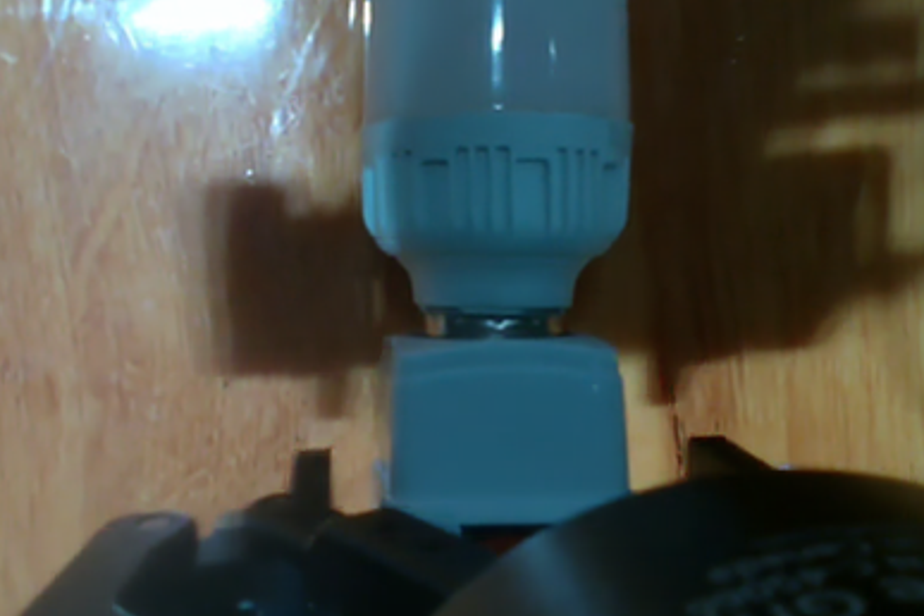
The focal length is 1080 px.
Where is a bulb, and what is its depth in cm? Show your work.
Location: (500, 132)
Endpoints: (366, 120), (626, 120)
Size in pixels = 626 - 366 = 260 px
Real size ≈ 4.5 cm
Distance = focal length · real size / size in pixels = 1080 · 4.5 / 260 = 18.7 cm
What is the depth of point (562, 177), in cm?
18.1
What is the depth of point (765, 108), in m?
0.23
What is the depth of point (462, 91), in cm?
18.1
